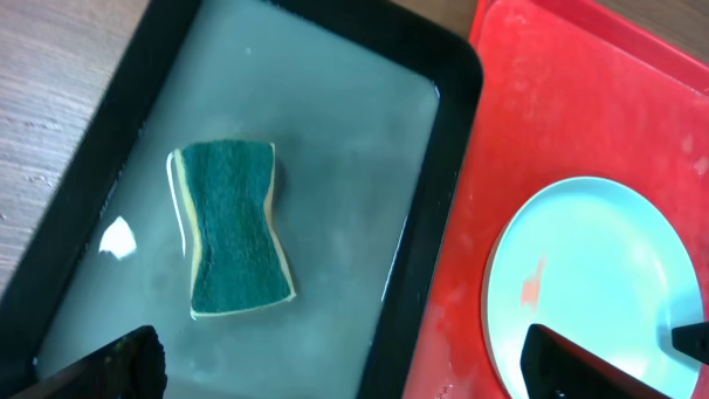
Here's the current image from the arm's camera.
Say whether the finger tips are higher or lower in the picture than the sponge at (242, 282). The finger tips are lower in the picture.
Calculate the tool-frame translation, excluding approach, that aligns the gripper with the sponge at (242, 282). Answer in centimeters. It's 5.0cm to the left and 4.4cm down in the gripper's frame.
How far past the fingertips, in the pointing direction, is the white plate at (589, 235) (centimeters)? I'd say 18.0cm.
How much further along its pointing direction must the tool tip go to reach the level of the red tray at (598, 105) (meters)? The red tray at (598, 105): 0.249m.
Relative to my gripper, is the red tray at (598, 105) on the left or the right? The answer is right.
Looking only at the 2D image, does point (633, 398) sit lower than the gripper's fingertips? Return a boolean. True.
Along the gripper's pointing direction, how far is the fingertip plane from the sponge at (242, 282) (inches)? 3.3in.
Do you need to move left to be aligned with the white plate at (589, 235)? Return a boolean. false
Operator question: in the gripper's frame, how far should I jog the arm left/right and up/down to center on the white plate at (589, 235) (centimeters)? Go 18.8cm to the right and 7.1cm down.
